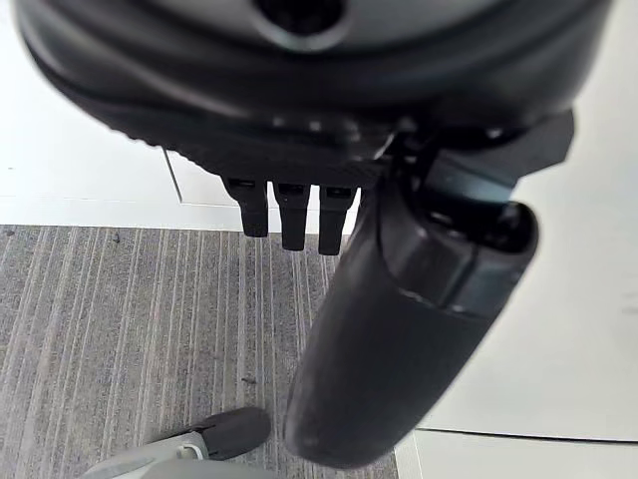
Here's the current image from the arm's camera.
What's the camera depth reading for the point at (252,359)? Roughly is fine. Answer in a sentence.
The depth of the point at (252,359) is 595 mm.
What's the camera depth reading for the point at (202,278)? Roughly is fine. Answer in a sentence.
The depth of the point at (202,278) is 640 mm.
What's the camera depth reading for the point at (352,436)? Roughly is fine. Answer in a sentence.
The depth of the point at (352,436) is 79 mm.
What's the camera depth reading for the point at (325,79)? Roughly is fine. Answer in a sentence.
The depth of the point at (325,79) is 48 mm.
What's the camera depth reading for the point at (144,388)? Roughly is fine. Answer in a sentence.
The depth of the point at (144,388) is 543 mm.
What's the camera depth reading for the point at (274,372)? Roughly is fine. Answer in a sentence.
The depth of the point at (274,372) is 593 mm.
Camera distance of the point at (140,212)? Roughly is fine. Answer in a sentence.
The photo places the point at (140,212) at a depth of 611 mm.
Between the point at (352,436) and the point at (140,212), how far is it? Roughly is fine. Answer in a sentence.
As the crow flies, the point at (140,212) to the point at (352,436) is 675 mm.
